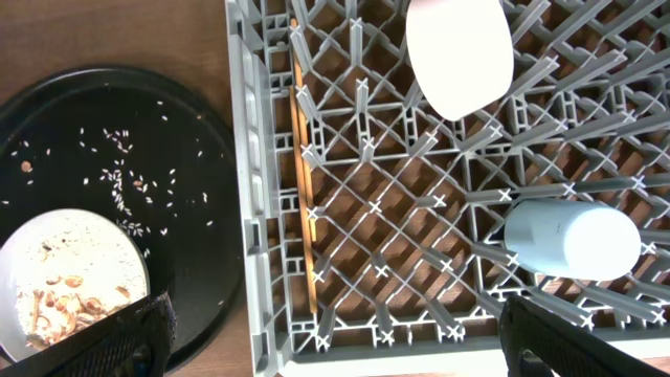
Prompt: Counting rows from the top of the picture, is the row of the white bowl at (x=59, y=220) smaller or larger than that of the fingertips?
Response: smaller

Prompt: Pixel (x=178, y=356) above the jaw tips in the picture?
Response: no

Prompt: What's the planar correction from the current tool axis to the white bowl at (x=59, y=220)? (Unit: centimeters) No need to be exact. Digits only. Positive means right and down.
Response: (-31, 12)

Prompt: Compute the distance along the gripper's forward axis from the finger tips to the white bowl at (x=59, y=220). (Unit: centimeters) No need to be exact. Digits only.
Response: 26

